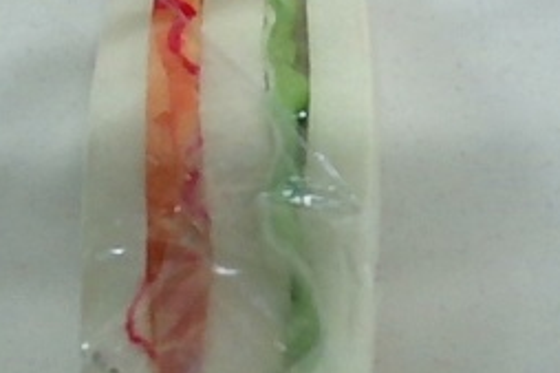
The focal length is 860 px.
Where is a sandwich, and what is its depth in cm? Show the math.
Pixel: (234, 314)
Edge pixels: (82, 321), (373, 323)
Size in the image = √((373 − 82)² + (323 − 321)²) = 291 px
Real size ≈ 4.4 cm
Distance = focal length × real size / size in the image = 860 × 4.4 / 291 = 13.0 cm
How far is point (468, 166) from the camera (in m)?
0.187
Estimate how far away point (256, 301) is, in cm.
12.7
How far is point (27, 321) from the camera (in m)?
0.203
